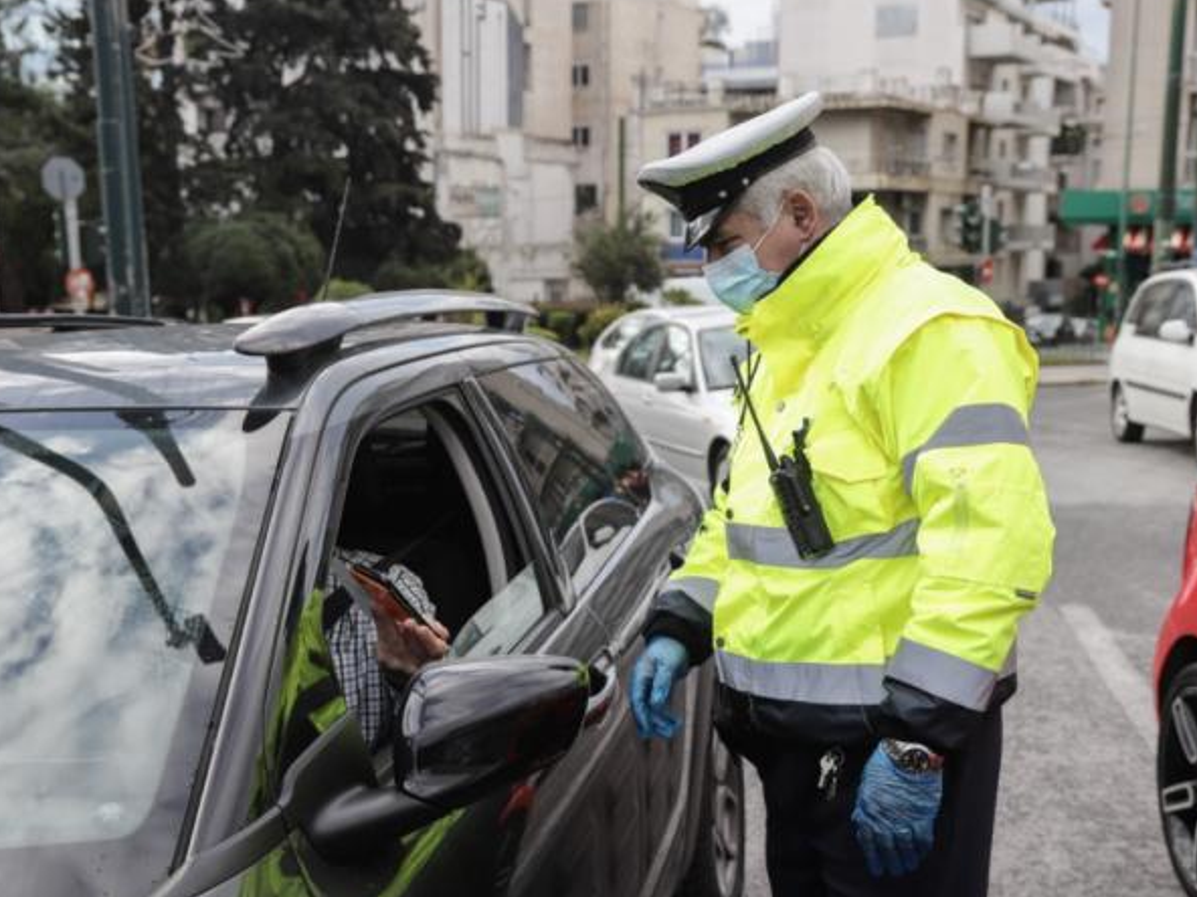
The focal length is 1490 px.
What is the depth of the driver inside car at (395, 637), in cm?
252.5
